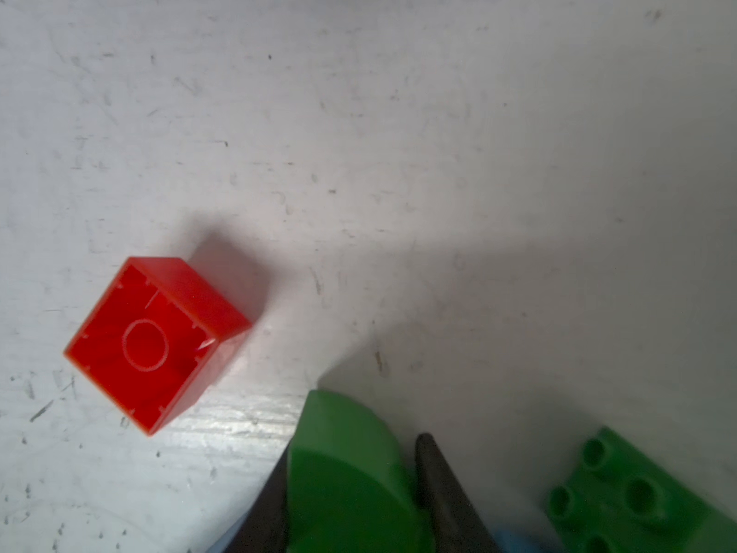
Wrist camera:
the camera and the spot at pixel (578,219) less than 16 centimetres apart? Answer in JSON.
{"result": true}
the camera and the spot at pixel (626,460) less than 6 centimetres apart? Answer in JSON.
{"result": false}
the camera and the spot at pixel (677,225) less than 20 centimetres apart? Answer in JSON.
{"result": true}
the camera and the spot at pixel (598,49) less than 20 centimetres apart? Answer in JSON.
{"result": true}
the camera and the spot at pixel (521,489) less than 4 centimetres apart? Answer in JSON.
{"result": false}
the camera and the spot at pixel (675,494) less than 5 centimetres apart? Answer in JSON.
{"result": false}
